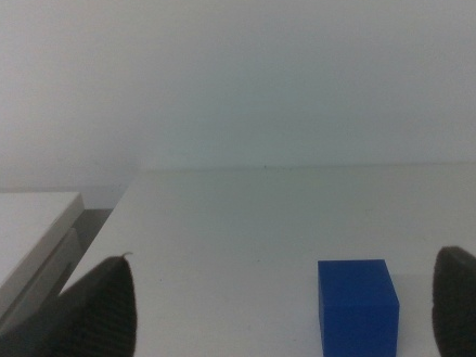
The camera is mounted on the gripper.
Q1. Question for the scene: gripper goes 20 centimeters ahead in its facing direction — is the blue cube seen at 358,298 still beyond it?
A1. No

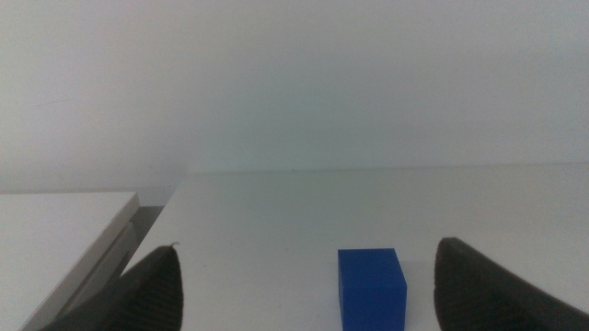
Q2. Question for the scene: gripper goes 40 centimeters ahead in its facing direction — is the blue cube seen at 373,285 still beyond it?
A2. No

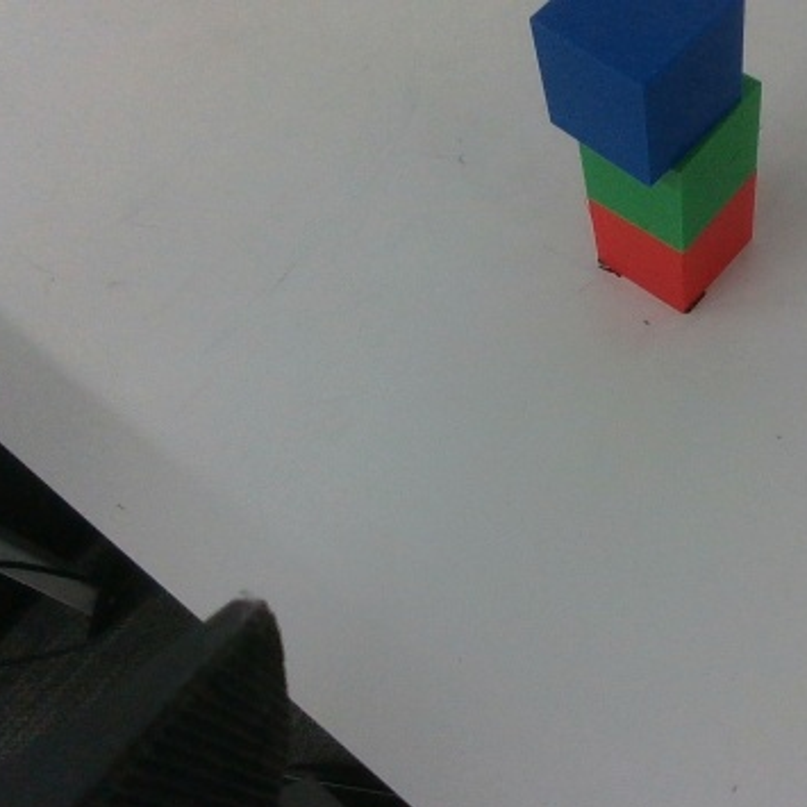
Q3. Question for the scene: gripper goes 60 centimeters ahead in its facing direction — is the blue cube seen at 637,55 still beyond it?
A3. No

